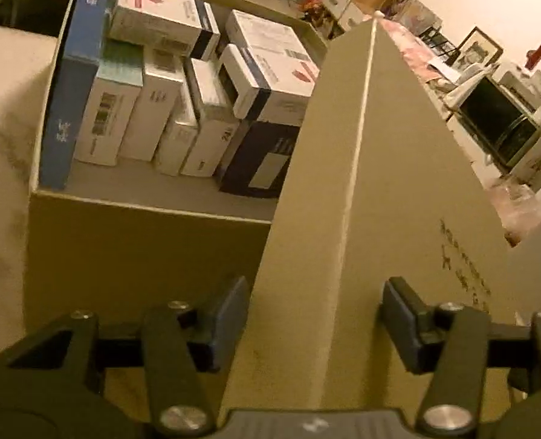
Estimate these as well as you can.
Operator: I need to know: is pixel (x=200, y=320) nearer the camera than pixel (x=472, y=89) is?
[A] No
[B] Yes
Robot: [B]
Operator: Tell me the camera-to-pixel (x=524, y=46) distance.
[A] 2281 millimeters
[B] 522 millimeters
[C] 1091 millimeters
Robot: [A]
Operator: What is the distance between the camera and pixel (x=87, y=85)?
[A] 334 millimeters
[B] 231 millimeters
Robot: [B]
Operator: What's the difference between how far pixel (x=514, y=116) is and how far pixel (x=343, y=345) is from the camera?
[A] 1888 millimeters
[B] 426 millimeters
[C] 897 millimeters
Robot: [A]
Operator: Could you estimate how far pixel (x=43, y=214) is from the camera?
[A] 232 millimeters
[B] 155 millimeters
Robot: [B]
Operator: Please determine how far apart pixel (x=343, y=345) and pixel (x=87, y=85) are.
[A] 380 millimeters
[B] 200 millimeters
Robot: [B]
